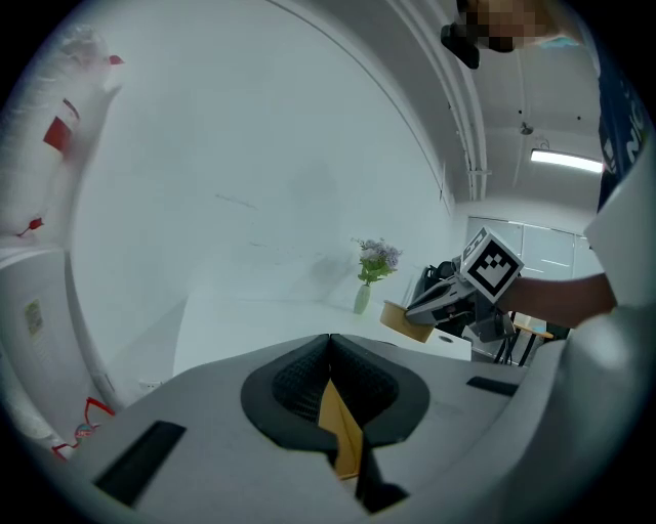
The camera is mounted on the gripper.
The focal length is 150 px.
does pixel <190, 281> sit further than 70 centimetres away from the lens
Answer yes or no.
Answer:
no
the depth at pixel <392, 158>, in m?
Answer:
approximately 0.873 metres
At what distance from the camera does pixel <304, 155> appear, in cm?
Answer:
approximately 50.8 centimetres
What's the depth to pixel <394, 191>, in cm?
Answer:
approximately 94.2 centimetres
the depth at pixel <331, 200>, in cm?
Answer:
approximately 62.9 centimetres
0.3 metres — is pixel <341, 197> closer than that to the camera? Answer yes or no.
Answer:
no
